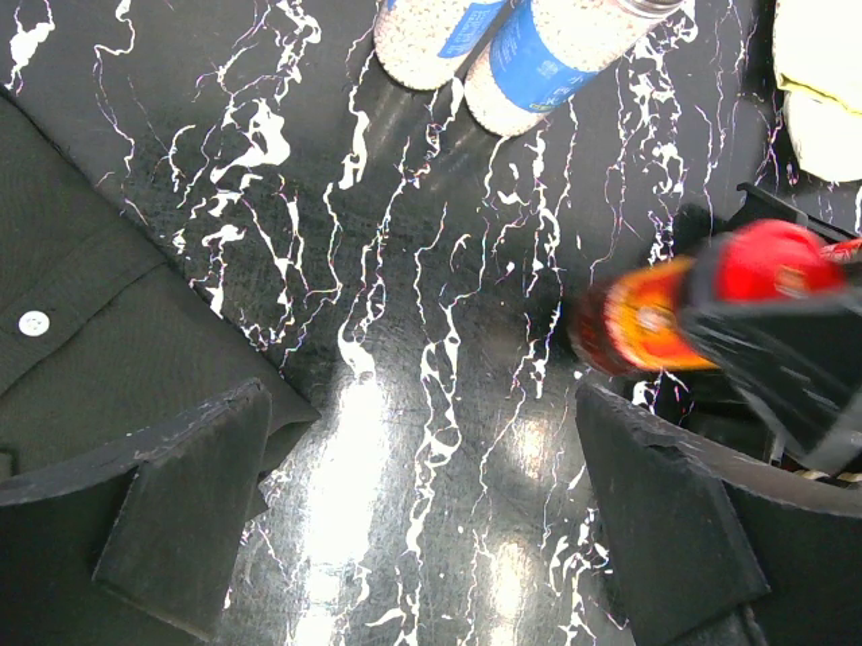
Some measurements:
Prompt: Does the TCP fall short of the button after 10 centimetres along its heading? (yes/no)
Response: No.

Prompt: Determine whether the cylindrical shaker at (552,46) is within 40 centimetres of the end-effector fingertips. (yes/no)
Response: Yes.

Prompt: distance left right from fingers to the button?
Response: From here, 18.0 centimetres left.

